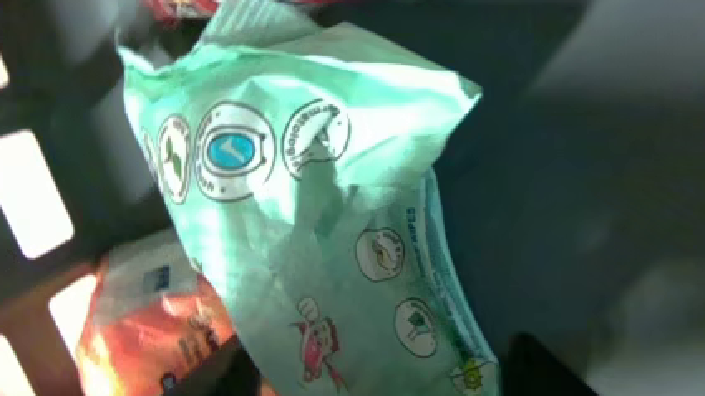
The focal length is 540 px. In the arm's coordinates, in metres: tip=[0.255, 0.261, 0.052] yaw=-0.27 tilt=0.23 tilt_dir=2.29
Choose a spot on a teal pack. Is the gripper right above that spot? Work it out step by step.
Teal pack: at (296, 121)
Where the gripper would land: (373, 363)
Offset right in the image ≈ -0.011 m
Offset up in the image ≈ 0.044 m
Image right, in the arm's axes = (cos(yaw), sin(yaw)) = (cos(-0.27), sin(-0.27)) = (0.964, -0.267)
Image up, in the arm's axes = (-sin(yaw), cos(yaw)) = (0.267, 0.964)
Move = offset right × image right + offset up × image up = -0.011 × (0.964, -0.267) + 0.044 × (0.267, 0.964) = (0.001, 0.045) m
New position = tip + move = (0.255, 0.261) + (0.001, 0.045) = (0.256, 0.306) m
Length of the move = √(0.001² + 0.045²) = 0.045 m
Lined up (within 0.02 m)? 0.045 ≥ 0.02, so no
